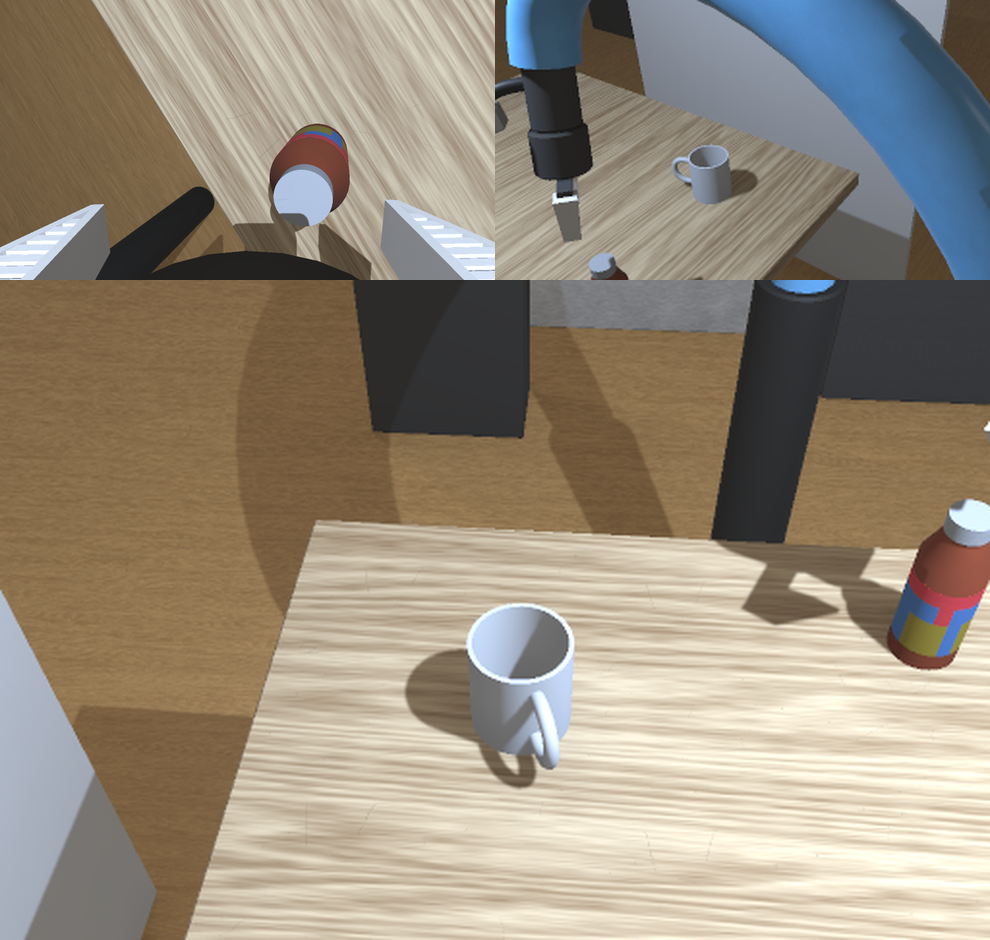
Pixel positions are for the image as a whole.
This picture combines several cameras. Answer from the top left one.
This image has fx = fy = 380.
Are the gripper and the bottle near (310, 175) aligned to within 2.2 centimetres? (Y/N)
N.
